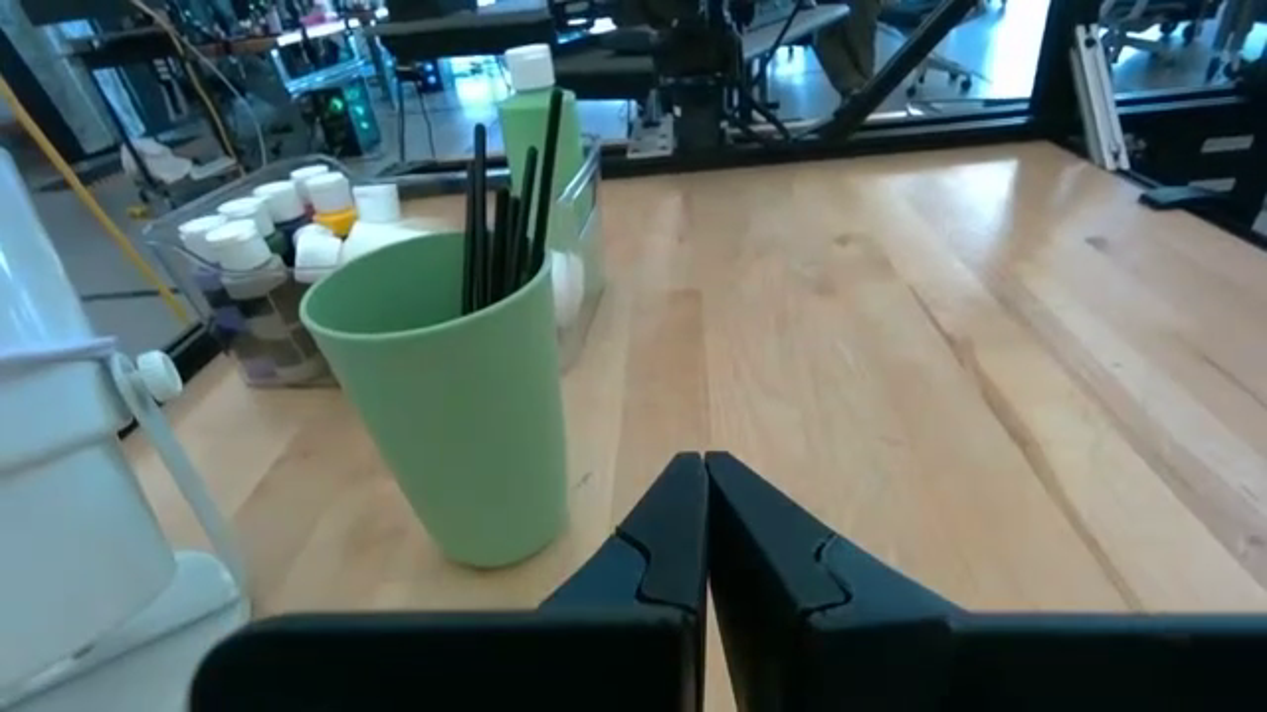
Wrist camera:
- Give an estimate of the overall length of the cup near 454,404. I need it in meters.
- Approximately 0.138 m.
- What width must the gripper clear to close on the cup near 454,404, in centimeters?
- I'd say 7.6 cm.
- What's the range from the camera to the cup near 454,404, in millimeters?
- It's about 217 mm away.
